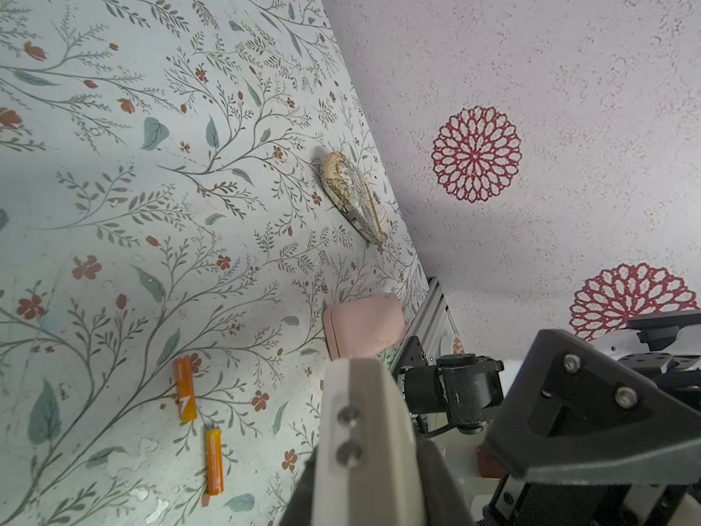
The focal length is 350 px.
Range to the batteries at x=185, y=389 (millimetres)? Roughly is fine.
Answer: Around 269 millimeters
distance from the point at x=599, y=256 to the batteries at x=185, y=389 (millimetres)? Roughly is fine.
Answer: Around 707 millimeters
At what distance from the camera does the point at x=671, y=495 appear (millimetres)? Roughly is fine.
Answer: Around 136 millimeters
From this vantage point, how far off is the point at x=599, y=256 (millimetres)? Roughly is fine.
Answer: Around 631 millimeters
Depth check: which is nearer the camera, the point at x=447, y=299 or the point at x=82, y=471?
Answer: The point at x=82, y=471
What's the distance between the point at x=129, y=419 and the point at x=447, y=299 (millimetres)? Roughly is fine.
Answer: Around 672 millimeters
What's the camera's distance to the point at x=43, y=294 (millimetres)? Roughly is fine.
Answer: Around 224 millimeters
